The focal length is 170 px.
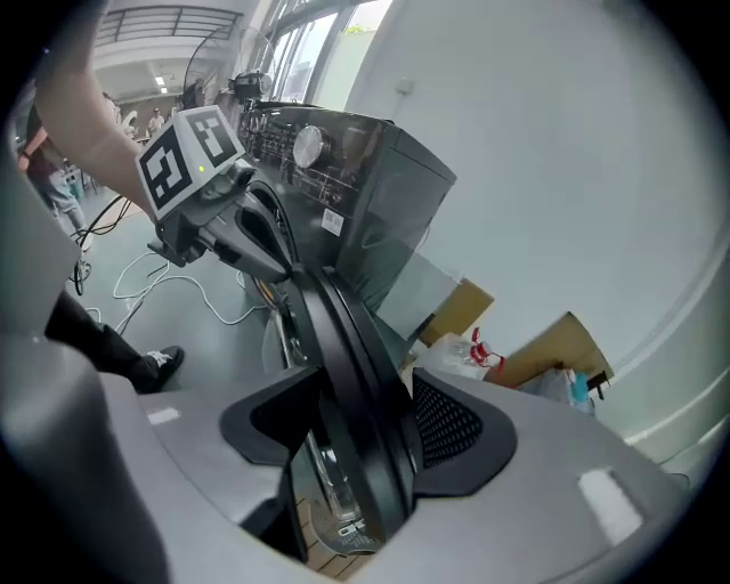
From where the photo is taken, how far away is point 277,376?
8.4 cm

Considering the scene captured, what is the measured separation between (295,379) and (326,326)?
4.5cm

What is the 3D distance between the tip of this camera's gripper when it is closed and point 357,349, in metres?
0.013

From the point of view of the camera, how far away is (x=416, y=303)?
2.766 feet

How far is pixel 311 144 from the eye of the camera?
195mm

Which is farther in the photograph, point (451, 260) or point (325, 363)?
point (451, 260)

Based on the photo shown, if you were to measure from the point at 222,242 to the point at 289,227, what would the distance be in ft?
0.753

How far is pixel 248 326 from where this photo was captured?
744mm

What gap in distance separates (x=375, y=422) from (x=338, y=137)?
0.995 ft

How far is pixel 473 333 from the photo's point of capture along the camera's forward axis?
599 millimetres

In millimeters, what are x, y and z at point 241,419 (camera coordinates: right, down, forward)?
(-49, 52, 49)

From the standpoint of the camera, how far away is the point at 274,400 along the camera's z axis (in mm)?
68

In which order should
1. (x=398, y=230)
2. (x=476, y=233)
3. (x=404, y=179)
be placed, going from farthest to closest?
(x=476, y=233) > (x=398, y=230) > (x=404, y=179)

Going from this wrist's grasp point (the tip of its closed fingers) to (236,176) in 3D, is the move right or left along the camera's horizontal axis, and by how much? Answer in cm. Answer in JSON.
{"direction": "left", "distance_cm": 11.4}

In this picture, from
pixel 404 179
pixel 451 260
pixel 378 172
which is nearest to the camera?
pixel 378 172

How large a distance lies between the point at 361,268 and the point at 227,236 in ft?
0.888

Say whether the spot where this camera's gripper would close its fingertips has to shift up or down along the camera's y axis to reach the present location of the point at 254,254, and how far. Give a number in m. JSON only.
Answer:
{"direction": "up", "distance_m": 0.084}

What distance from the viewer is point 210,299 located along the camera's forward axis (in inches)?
29.44

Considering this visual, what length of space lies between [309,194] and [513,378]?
1.327m

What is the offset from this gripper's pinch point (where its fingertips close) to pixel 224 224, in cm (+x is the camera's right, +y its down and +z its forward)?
(-12.2, -11.1, 2.0)

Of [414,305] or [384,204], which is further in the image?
[414,305]

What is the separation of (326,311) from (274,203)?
0.337 meters

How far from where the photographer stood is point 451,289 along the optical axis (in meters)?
0.712

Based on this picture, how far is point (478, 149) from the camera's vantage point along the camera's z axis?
56.2 cm

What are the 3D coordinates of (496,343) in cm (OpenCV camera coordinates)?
(75.9, 33.0, 83.4)

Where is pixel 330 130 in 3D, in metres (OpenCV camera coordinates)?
(-0.048, -0.213, 0.185)

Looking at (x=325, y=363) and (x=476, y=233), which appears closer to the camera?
(x=325, y=363)
